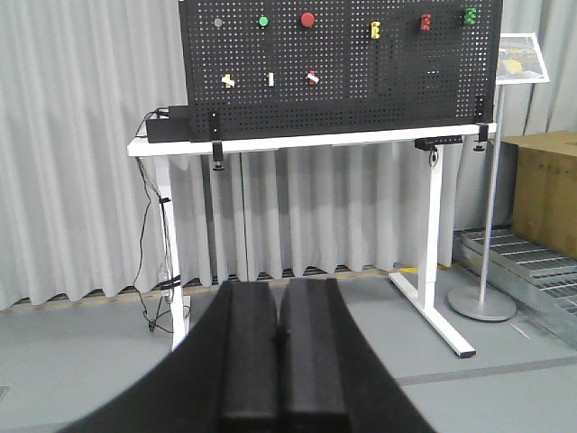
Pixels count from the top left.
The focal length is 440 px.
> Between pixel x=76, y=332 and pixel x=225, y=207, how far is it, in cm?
83.4
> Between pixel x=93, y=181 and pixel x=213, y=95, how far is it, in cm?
95.6
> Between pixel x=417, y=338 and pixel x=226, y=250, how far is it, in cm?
95.6
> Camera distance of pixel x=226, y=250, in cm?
218.8
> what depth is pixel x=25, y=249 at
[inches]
79.2
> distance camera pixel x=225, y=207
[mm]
2122
